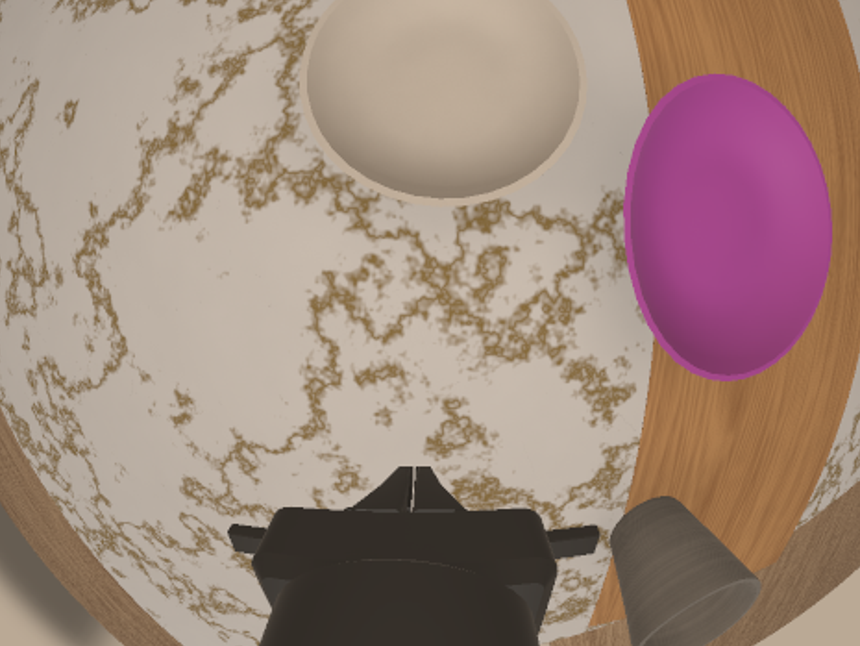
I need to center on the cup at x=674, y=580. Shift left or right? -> right
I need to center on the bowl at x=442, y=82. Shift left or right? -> right
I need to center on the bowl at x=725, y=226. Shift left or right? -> right
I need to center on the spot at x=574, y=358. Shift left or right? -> right
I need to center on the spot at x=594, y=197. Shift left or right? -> right
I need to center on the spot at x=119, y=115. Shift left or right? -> left
